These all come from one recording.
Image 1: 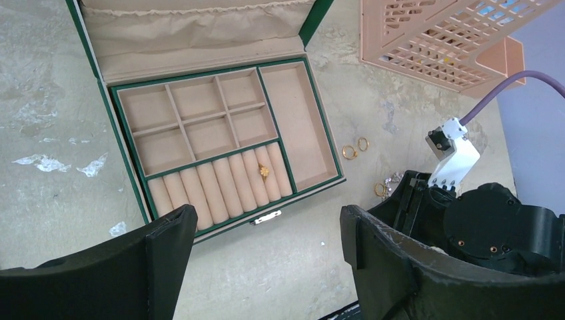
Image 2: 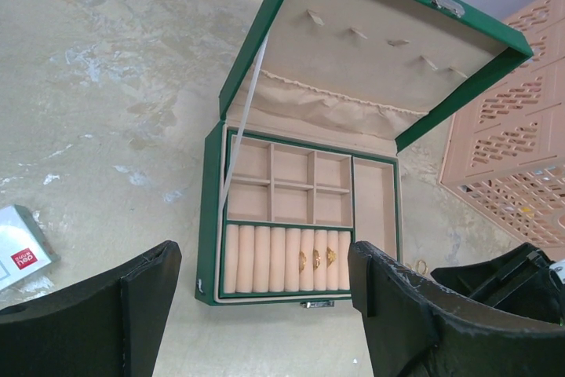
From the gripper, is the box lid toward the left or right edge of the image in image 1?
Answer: left
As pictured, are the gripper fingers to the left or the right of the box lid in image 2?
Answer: left
